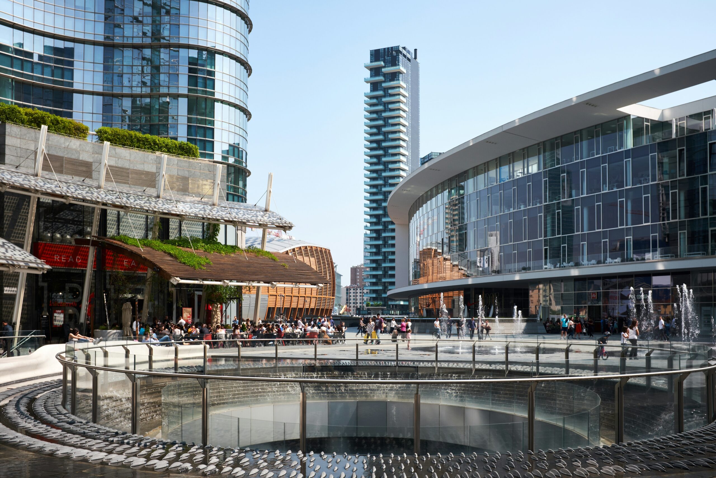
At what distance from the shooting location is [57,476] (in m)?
5.76

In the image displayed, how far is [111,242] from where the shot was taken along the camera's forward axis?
29844 millimetres

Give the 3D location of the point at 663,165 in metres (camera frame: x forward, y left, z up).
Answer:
(38.62, -19.62, 4.71)

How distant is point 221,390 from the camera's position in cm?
725

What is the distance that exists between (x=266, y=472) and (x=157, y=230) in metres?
29.8

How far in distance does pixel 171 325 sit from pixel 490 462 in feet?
84.3

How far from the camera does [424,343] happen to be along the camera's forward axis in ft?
64.1

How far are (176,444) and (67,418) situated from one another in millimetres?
2942

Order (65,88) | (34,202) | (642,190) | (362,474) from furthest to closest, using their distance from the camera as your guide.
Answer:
(65,88), (642,190), (34,202), (362,474)

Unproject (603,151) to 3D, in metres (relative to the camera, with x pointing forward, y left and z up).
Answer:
(41.97, -17.16, 6.07)

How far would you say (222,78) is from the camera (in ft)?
225

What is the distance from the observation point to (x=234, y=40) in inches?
2771

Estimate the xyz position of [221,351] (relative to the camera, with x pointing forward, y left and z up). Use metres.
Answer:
(17.53, 3.97, -3.29)

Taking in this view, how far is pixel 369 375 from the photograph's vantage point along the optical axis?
19.4 meters

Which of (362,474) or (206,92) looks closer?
(362,474)

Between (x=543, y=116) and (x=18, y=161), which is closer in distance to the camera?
(x=18, y=161)

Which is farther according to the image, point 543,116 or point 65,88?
point 65,88

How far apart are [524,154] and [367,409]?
44.9 meters

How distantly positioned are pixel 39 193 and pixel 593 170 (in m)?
34.8

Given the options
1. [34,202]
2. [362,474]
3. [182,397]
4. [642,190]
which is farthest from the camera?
[642,190]

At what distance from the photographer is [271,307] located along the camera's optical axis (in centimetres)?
7438

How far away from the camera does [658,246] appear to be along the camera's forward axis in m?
38.7

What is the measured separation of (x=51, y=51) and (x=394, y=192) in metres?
40.2
